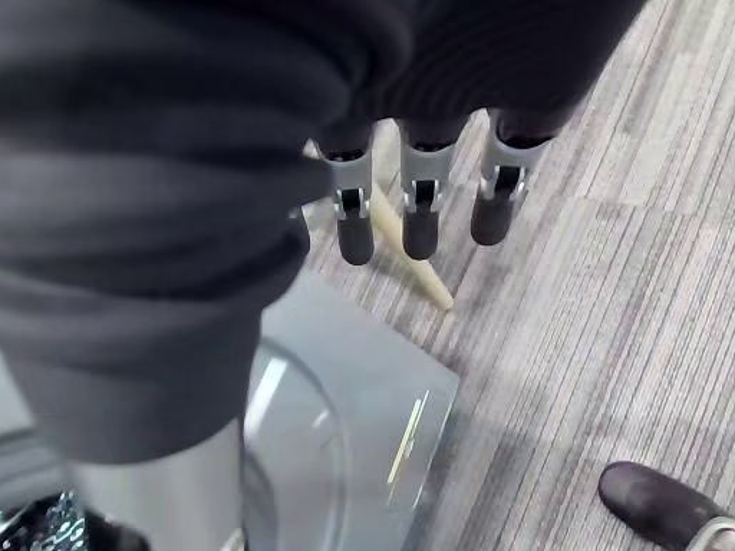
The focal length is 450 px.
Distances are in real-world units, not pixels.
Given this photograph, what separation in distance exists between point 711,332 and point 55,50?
0.69 meters

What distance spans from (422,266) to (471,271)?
120mm

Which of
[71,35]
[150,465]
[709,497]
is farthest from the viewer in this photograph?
[709,497]

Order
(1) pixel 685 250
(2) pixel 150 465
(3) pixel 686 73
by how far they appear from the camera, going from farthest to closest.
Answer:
(3) pixel 686 73 → (1) pixel 685 250 → (2) pixel 150 465

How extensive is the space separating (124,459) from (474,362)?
615 millimetres

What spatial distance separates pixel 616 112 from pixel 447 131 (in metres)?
0.72

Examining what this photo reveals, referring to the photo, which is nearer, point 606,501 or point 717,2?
point 606,501

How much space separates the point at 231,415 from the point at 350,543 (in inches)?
15.81

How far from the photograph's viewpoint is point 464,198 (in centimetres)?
75.7

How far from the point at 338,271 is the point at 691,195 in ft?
1.68

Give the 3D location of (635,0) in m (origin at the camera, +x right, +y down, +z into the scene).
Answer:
(0.038, -0.039, 0.070)

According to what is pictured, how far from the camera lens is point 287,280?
7.1 centimetres

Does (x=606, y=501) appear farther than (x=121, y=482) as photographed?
Yes

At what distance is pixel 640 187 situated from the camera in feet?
2.17

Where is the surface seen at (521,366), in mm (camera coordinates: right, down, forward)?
(210, 126, 622)

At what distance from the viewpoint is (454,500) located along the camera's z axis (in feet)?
1.92

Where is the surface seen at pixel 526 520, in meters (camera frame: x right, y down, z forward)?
(0.198, 0.306, 0.551)

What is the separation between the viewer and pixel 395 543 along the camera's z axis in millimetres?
526

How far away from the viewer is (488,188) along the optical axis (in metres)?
0.15

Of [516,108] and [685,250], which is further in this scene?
[685,250]

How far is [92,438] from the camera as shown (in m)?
0.07

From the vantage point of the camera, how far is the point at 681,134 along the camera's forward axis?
67.2 cm

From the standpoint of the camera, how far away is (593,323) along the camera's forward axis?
612 mm
